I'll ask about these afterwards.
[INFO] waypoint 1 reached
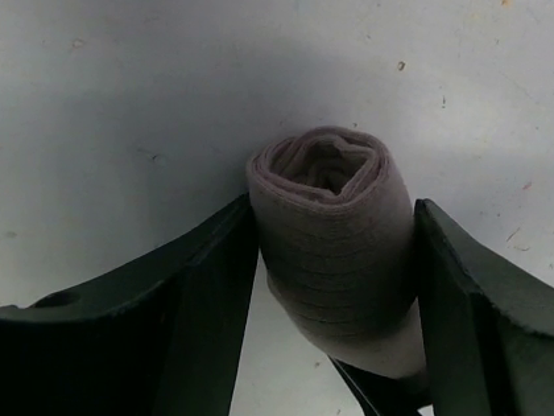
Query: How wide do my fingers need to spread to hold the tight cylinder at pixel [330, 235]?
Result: 4.0 cm
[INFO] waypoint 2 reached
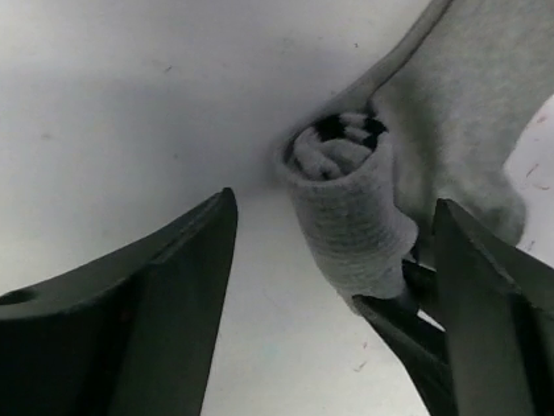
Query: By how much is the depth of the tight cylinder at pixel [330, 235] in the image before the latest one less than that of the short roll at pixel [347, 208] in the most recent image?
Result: 3.5 cm
